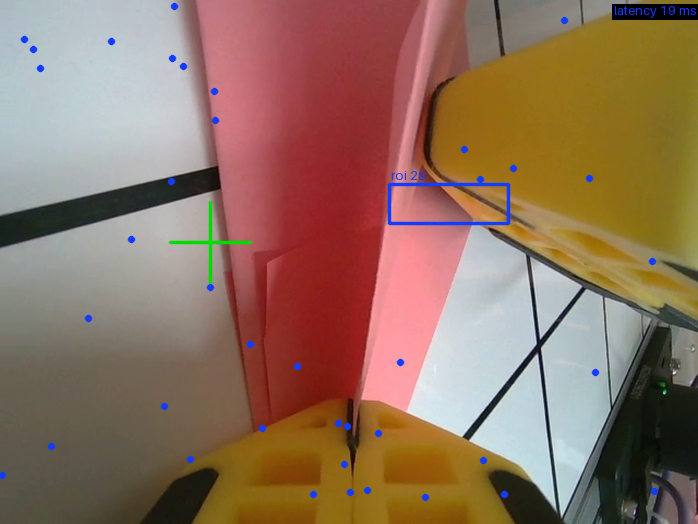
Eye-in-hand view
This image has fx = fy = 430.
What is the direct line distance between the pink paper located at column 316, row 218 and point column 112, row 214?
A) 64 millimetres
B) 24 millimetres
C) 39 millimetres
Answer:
C
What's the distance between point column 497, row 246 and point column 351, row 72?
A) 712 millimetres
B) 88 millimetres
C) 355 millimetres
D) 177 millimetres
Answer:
B
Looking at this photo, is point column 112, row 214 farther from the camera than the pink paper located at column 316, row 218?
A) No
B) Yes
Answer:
A
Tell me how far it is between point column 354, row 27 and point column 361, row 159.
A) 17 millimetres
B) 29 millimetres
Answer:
B
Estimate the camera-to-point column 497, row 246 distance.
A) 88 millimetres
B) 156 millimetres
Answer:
B
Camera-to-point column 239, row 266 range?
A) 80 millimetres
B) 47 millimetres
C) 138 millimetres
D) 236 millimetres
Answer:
A
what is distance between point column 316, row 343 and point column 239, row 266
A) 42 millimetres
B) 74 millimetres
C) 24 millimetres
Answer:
C
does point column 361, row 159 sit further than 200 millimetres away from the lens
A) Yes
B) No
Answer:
B
